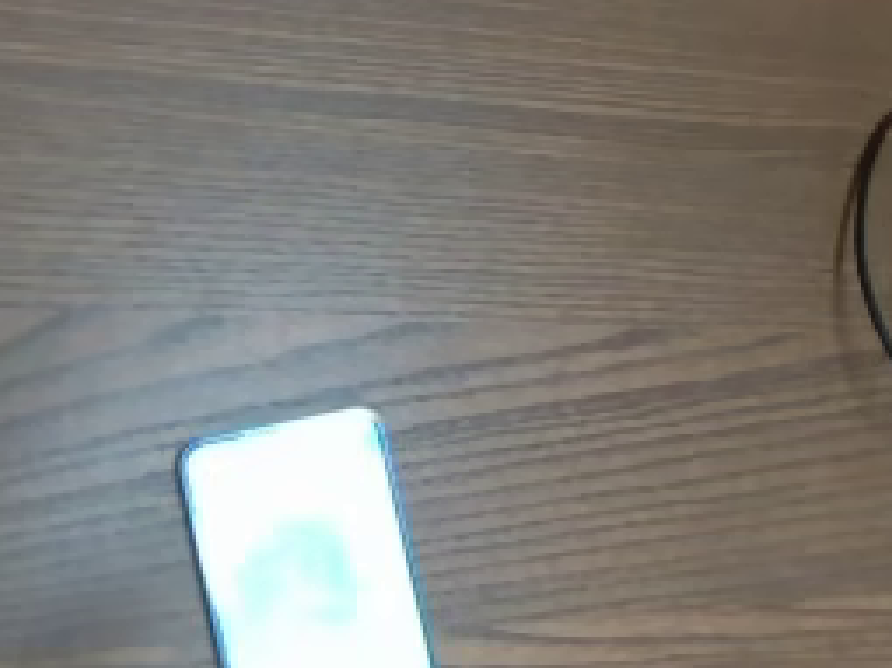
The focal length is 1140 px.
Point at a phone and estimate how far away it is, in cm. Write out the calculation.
Pixel: (285, 484)
Edge pixels: (221, 666), (426, 620)
Apparent size = √((426 - 221)² + (666 - 620)²) = 210 px
True size ≈ 7.6 cm
Depth = focal length · true size / apparent size = 1140 · 7.6 / 210 = 41.3 cm
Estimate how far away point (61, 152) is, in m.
0.410
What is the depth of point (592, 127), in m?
0.495
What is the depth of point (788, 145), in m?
0.533
